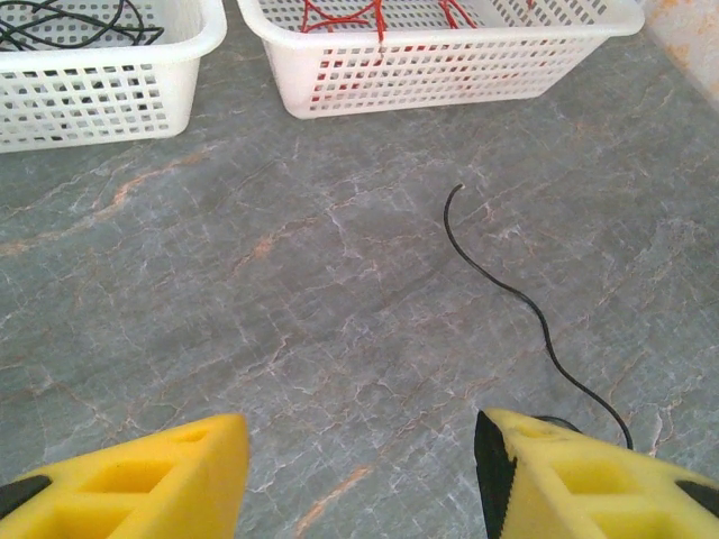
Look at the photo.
The gripper needs to line up with the white basket at (108, 92); what side-to-side move does that take? Reply in plain English.
Answer:
To line the gripper up with the white basket at (108, 92), it needs to move 165 millimeters to the left.
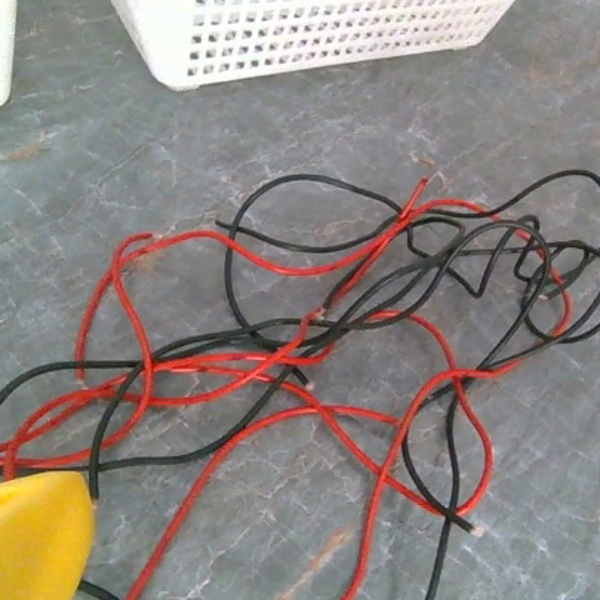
The gripper needs to line up with the white basket at (217, 5); what side-to-side move does that take? Reply in plain English.
Answer:
To line the gripper up with the white basket at (217, 5), it needs to move 86 millimeters to the left.
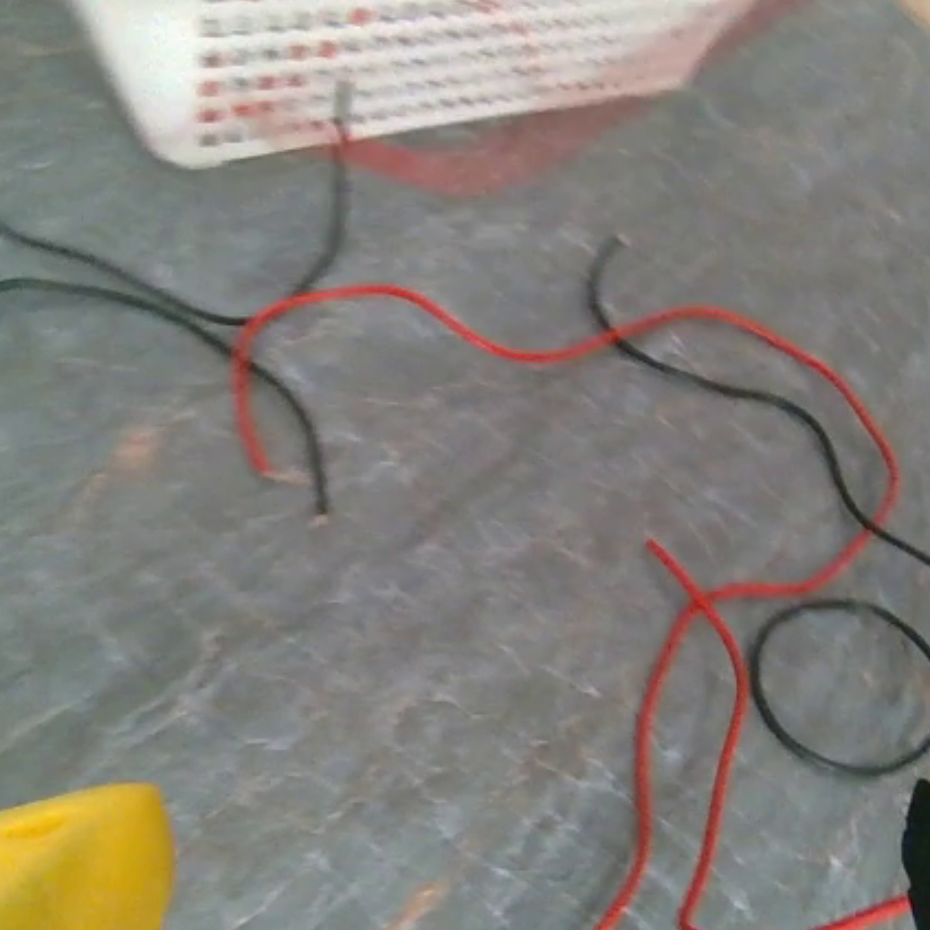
The gripper needs to line up with the white basket at (225, 69); what side-to-side move does that take? Reply in plain English.
Answer:
To line the gripper up with the white basket at (225, 69), it needs to move 109 millimeters to the left.
